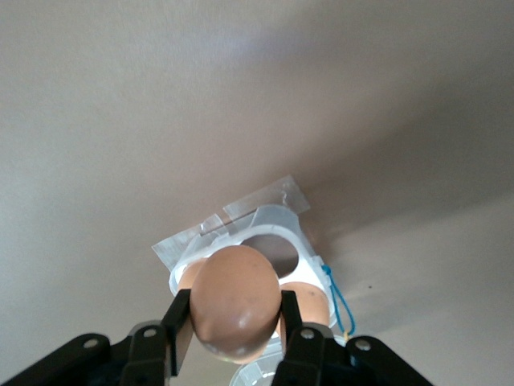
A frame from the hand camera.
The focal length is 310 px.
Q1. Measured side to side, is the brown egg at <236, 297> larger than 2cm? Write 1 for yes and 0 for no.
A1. 1

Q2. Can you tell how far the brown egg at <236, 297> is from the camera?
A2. The brown egg at <236, 297> sits about 132mm away.

